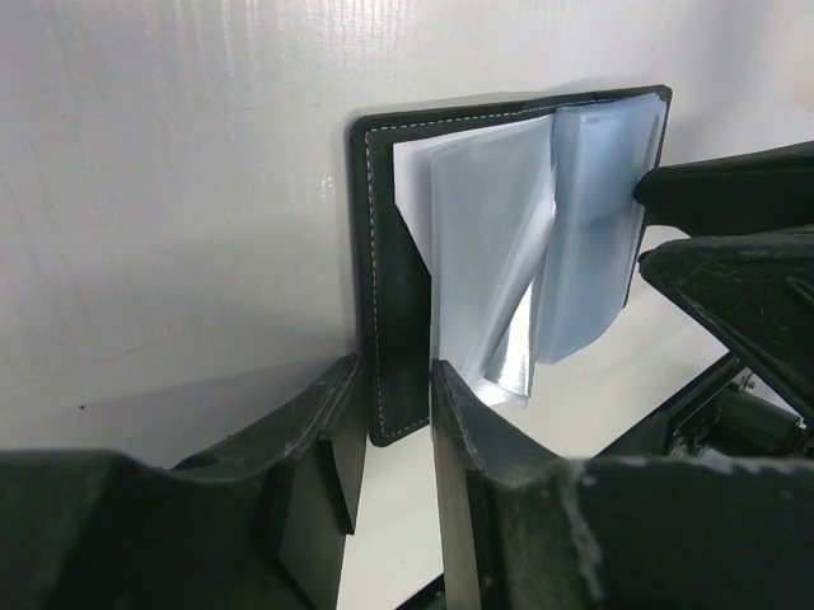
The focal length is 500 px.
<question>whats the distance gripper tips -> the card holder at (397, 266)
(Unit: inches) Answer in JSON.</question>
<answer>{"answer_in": 1.2}</answer>
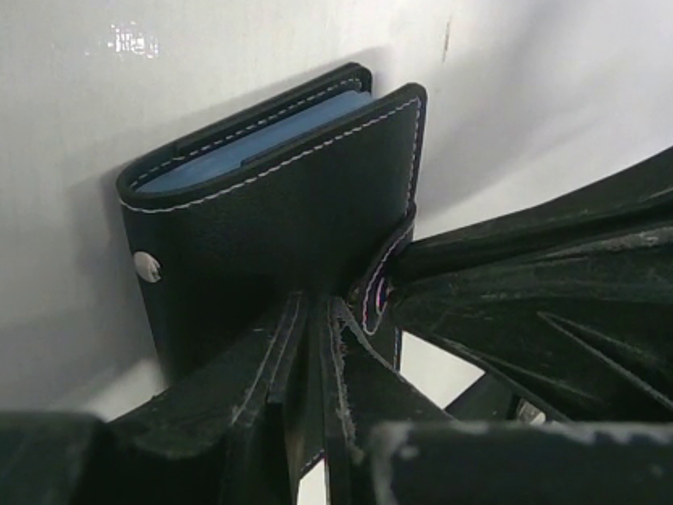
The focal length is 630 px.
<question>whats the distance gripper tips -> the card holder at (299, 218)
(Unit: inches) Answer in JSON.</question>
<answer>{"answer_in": 0.9}</answer>
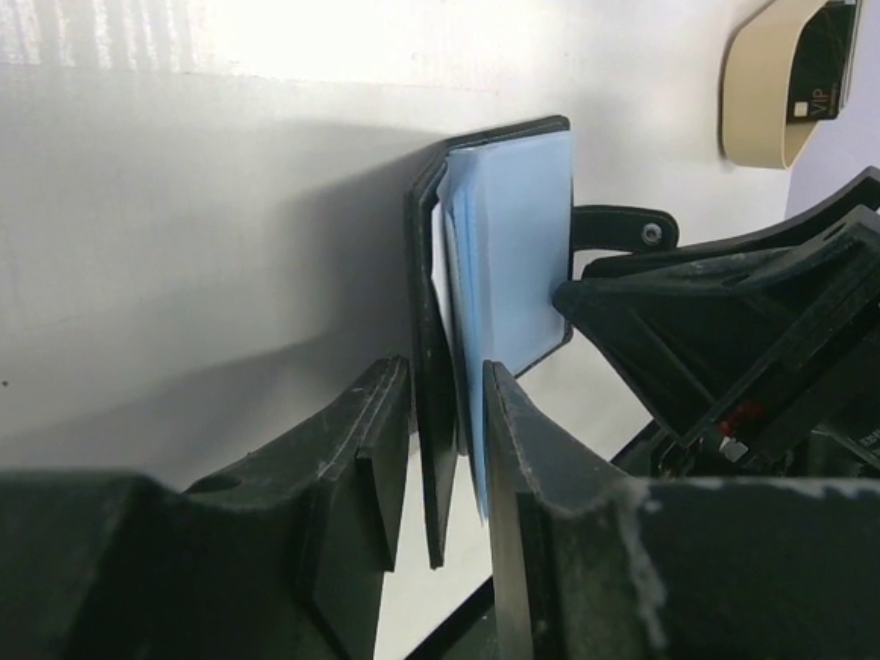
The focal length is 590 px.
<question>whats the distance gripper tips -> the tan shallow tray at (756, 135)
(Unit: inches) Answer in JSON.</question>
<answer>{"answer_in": 14.3}</answer>
